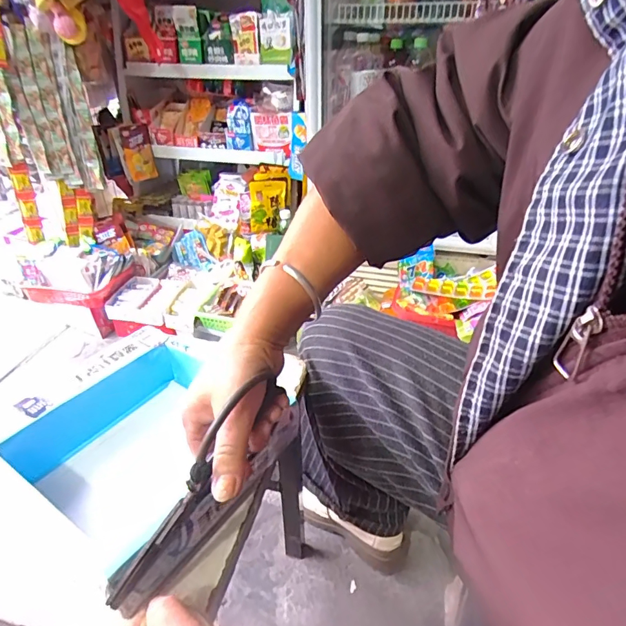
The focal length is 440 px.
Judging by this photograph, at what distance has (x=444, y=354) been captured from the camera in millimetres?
480

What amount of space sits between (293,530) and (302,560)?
0.165ft

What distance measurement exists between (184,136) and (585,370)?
1.491 metres

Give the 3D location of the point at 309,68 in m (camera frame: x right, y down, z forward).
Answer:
(-0.008, -0.560, 1.001)

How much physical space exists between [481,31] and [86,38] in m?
1.169

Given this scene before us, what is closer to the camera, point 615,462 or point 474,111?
point 615,462

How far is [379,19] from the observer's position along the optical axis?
98.9cm

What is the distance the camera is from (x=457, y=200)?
311 mm

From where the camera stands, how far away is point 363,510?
678 millimetres

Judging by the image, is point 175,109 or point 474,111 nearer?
point 474,111

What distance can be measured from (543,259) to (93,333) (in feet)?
4.230

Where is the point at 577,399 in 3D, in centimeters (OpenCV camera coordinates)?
(10.7, 3.5, 17.7)

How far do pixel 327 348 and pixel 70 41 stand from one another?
3.551 ft

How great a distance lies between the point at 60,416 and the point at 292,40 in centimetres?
113.5

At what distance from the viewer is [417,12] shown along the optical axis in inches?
38.04

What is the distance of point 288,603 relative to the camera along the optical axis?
714mm

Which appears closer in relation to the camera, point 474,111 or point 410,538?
point 474,111

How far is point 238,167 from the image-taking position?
4.827 ft

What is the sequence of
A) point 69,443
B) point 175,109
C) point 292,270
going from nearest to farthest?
point 292,270
point 69,443
point 175,109

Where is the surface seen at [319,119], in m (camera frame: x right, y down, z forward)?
(0.017, -0.488, 1.104)

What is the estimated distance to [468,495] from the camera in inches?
8.28

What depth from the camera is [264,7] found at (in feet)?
3.764

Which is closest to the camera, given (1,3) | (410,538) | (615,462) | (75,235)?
(615,462)
